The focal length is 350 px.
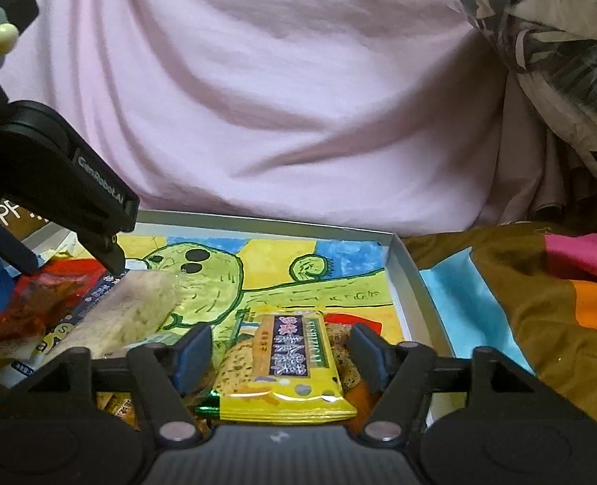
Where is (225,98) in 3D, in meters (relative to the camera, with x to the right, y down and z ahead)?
(-0.084, -0.171, 0.385)

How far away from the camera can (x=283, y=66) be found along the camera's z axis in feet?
1.28

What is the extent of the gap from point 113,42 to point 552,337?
0.57 m

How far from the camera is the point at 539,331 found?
174 mm

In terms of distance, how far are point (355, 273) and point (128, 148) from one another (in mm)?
300

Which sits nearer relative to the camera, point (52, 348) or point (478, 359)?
point (478, 359)

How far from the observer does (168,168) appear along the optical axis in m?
0.37

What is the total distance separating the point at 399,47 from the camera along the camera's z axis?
39.4 cm

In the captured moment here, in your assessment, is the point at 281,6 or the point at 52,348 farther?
the point at 281,6

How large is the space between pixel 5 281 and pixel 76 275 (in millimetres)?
71

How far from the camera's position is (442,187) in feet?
1.26

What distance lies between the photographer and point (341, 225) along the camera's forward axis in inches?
14.34

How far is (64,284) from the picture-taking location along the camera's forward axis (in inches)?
9.87

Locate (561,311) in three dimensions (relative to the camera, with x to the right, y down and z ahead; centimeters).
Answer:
(17.6, 4.5, 18.3)

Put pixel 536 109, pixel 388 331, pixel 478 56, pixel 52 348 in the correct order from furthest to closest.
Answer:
pixel 478 56
pixel 536 109
pixel 388 331
pixel 52 348

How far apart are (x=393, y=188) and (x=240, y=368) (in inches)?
12.02

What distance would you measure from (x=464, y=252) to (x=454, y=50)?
27.9 cm

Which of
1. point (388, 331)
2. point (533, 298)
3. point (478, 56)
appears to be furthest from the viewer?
point (478, 56)

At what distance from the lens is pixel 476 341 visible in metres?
0.21

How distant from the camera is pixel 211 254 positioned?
334 millimetres

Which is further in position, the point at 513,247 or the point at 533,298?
the point at 513,247

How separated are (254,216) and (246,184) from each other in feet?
0.12

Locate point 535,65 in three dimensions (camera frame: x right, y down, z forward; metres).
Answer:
(0.242, -0.177, 0.260)
